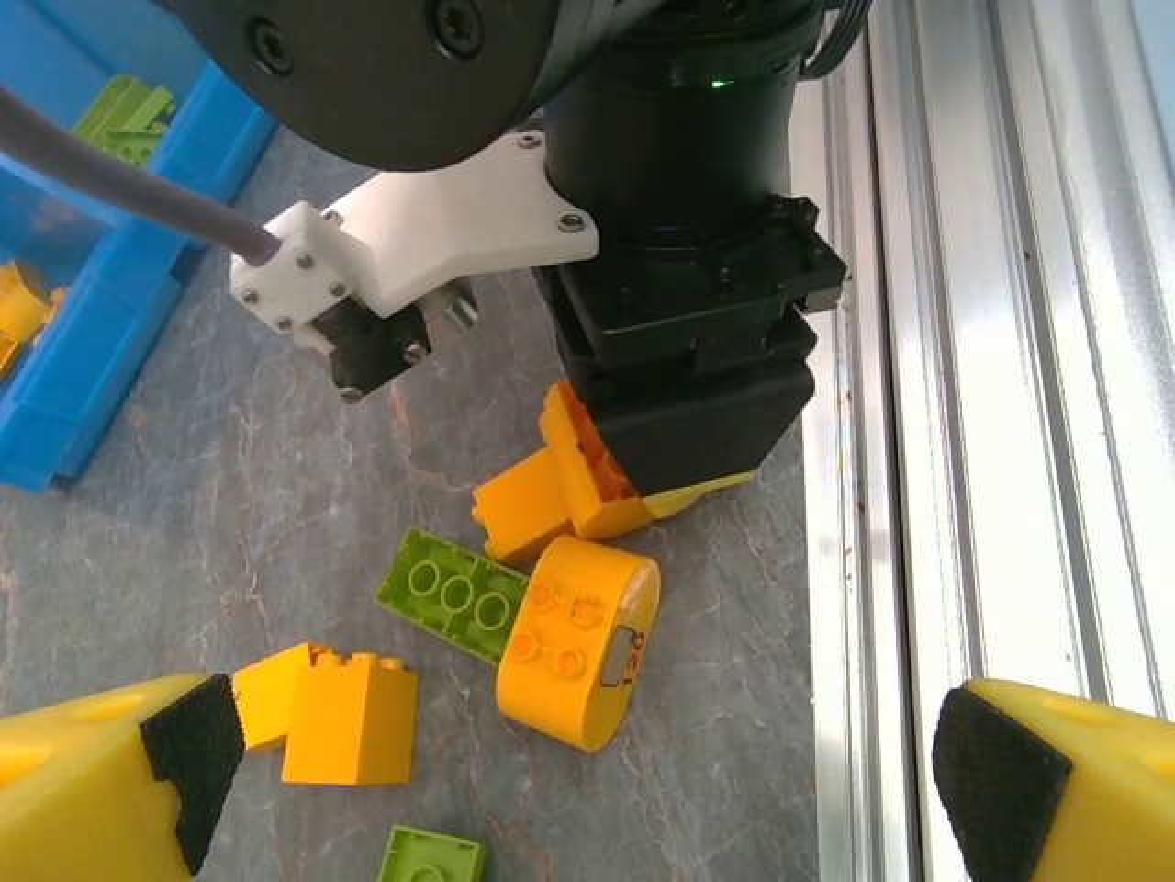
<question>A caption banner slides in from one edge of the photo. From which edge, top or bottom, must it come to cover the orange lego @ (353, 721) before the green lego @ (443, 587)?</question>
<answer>Bottom</answer>
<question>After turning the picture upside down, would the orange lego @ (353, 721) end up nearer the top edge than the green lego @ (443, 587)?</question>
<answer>Yes</answer>
